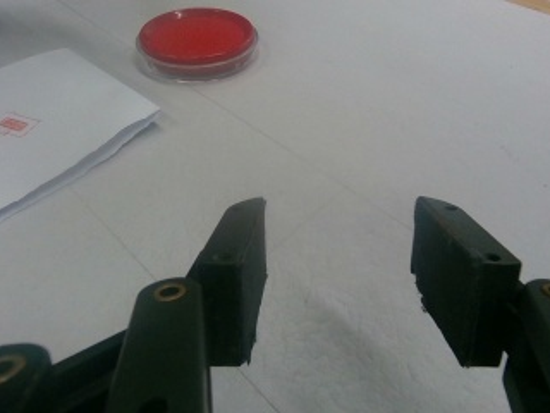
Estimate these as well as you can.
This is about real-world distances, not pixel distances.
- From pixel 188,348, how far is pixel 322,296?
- Roughly 9.5 centimeters in a straight line.
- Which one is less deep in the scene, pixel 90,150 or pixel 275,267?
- Going with pixel 275,267.
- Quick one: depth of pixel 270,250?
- It's roughly 15.9 centimeters from the lens.
